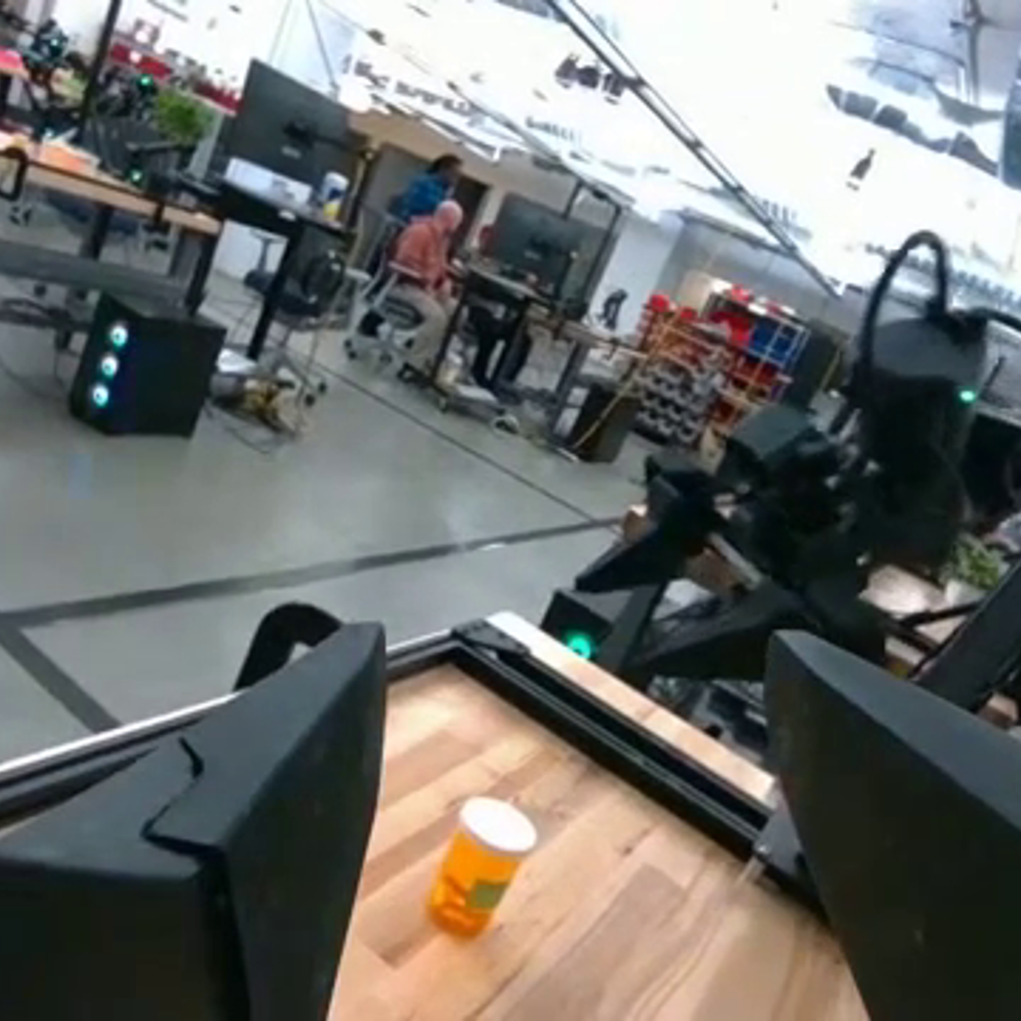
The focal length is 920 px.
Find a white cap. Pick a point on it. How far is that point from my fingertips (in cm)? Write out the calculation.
Where the fingertips would meet: pixel (589, 679), depth ≈ 11.0 cm
White cap: pixel (494, 823), depth ≈ 51.9 cm
Forward = object depth − fingertip depth = 51.9 − 11.0 = 40.9 cm
Right of the fingertips ≈ -1.6 cm
Down from the fingertips ≈ 15.4 cm
Distance = √(forward² + right² + down²) = √(40.9² + (-1.6)² + 15.4²) = 43.7 cm
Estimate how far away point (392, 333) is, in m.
5.413
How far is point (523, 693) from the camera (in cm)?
82.6
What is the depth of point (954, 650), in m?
0.678
